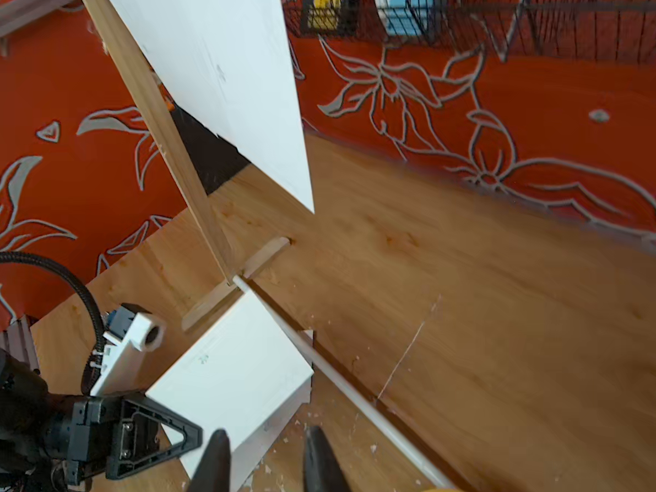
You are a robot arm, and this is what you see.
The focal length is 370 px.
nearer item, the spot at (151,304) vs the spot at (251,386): The spot at (251,386)
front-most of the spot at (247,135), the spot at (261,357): The spot at (247,135)
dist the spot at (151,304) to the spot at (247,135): 481 mm
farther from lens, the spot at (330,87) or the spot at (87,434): The spot at (330,87)
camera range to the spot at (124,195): 734 mm
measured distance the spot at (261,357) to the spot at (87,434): 163 mm
